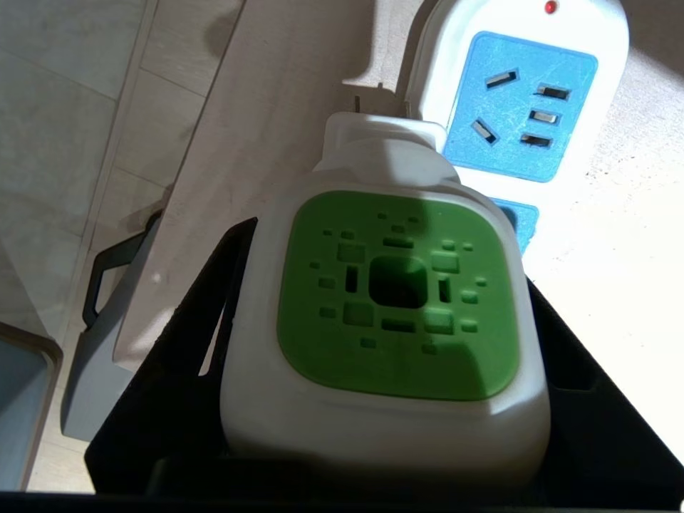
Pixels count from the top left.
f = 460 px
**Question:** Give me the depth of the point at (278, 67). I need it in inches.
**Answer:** 7.1 in

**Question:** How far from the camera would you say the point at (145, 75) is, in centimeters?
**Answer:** 93.5 cm

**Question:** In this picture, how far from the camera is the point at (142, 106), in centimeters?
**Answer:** 95.7 cm

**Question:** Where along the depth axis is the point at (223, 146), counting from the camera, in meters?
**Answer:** 0.191 m

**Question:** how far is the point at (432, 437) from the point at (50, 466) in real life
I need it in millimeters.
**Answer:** 1567 mm

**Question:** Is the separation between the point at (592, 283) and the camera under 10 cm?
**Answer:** no

